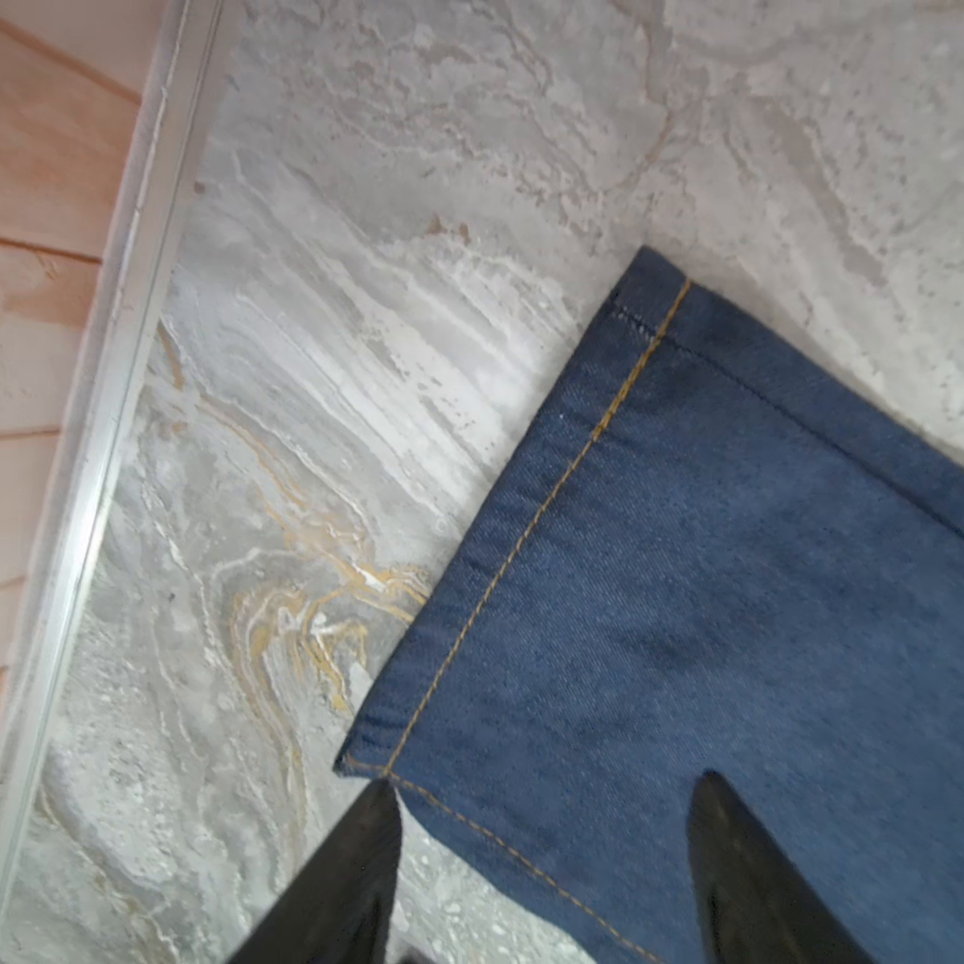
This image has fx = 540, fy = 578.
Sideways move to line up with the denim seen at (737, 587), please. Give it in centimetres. 4.9 to the right
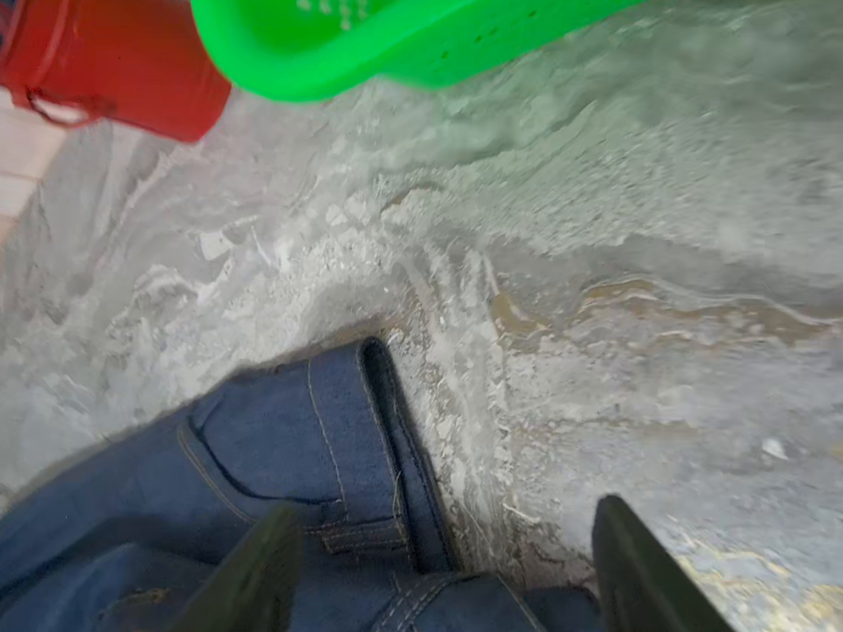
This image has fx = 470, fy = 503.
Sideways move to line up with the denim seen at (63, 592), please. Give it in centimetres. 26.0 to the left
